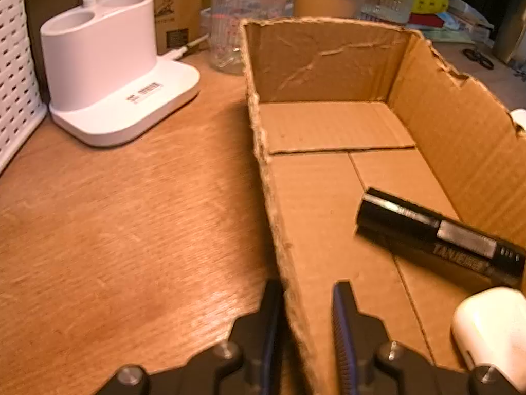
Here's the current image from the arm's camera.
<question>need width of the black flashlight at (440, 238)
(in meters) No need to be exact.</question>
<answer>0.02</answer>
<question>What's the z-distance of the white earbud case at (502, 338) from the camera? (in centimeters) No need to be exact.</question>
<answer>10</answer>
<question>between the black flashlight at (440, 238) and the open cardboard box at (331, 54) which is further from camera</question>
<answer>open cardboard box</answer>
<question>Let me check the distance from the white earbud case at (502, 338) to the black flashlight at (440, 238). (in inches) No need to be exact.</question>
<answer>2</answer>
